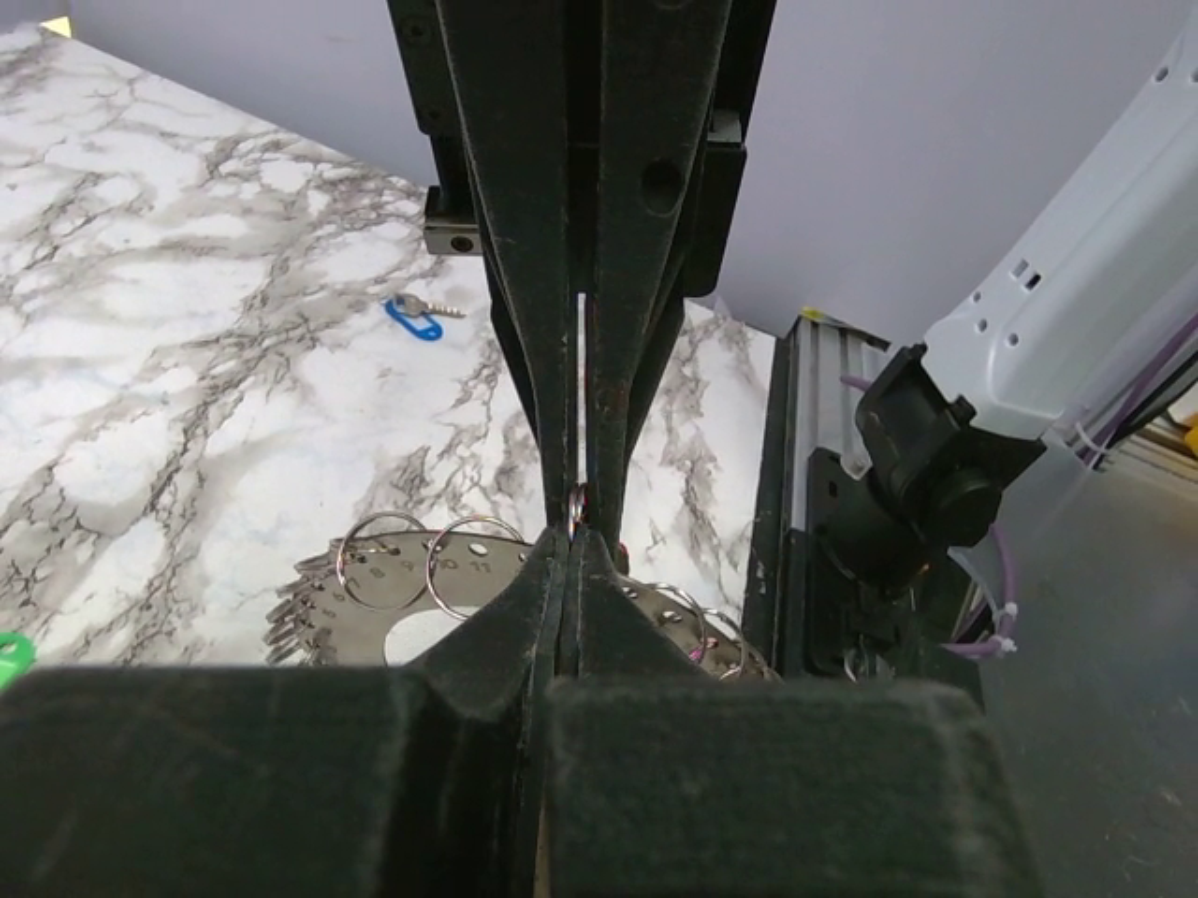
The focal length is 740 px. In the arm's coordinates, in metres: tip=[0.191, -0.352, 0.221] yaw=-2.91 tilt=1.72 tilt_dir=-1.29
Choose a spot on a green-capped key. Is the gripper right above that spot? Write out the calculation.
Green-capped key: at (19, 653)
Going straight down, the gripper lands at: (428, 889)
Error right in the picture ≈ -0.174 m
Error up in the picture ≈ 0.065 m
Picture right, in the arm's axes = (cos(yaw), sin(yaw)) = (cos(-2.91), sin(-2.91)) = (-0.973, -0.230)
Picture up, in the arm's axes = (-sin(yaw), cos(yaw)) = (0.230, -0.973)
Move = error right × picture right + error up × picture up = -0.174 × (-0.973, -0.230) + 0.065 × (0.230, -0.973) = (0.184, -0.023) m
New position = tip + move = (0.191, -0.352) + (0.184, -0.023) = (0.375, -0.375) m
Distance to move = √(0.184² + (-0.023)²) = 0.185 m
Lined up (within 0.02 m)? 0.185 ≥ 0.02, so no
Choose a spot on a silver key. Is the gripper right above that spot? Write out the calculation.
Silver key: at (409, 304)
Going straight down, the gripper lands at: (428, 889)
Error right in the picture ≈ -0.082 m
Error up in the picture ≈ 0.367 m
Picture right, in the arm's axes = (cos(yaw), sin(yaw)) = (cos(-2.91), sin(-2.91)) = (-0.973, -0.230)
Picture up, in the arm's axes = (-sin(yaw), cos(yaw)) = (0.230, -0.973)
Move = error right × picture right + error up × picture up = -0.082 × (-0.973, -0.230) + 0.367 × (0.230, -0.973) = (0.164, -0.338) m
New position = tip + move = (0.191, -0.352) + (0.164, -0.338) = (0.355, -0.690) m
Distance to move = √(0.164² + (-0.338)²) = 0.376 m
Lined up (within 0.02 m)? 0.376 ≥ 0.02, so no
